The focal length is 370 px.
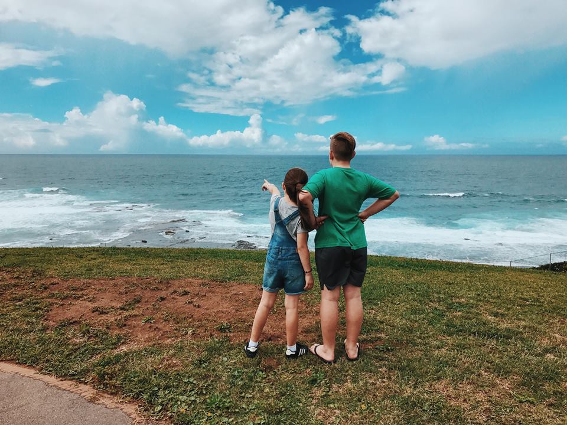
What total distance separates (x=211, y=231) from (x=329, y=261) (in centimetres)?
2404

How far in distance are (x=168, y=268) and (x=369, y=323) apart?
17.7 ft

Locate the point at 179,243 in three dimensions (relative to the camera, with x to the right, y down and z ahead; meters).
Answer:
(-6.37, 1.91, 22.58)

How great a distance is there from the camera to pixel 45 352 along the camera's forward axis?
421 centimetres

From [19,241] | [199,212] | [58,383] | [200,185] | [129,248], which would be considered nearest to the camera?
[58,383]

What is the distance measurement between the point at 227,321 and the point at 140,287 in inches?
92.0

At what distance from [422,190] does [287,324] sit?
62.4 m

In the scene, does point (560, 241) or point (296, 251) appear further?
point (560, 241)

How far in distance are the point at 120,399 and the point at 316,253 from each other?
2.33 metres

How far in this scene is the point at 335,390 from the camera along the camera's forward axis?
3.60 meters

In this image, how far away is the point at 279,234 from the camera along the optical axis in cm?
393

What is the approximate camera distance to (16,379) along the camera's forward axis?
3.71 m

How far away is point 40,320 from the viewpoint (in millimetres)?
5094

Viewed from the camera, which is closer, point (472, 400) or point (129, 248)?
point (472, 400)

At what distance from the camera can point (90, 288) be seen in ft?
21.7

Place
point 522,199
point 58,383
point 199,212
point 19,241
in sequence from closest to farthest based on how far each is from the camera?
1. point 58,383
2. point 19,241
3. point 199,212
4. point 522,199

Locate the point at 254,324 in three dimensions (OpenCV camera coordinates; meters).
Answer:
(-0.32, 1.27, 4.16)

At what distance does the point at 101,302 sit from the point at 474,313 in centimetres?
587

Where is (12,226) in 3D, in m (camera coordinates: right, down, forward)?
(-19.37, 0.99, 26.20)

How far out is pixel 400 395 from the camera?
348 cm

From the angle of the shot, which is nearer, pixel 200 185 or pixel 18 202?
pixel 18 202

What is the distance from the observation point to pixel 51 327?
488cm

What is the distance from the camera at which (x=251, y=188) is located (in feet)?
208
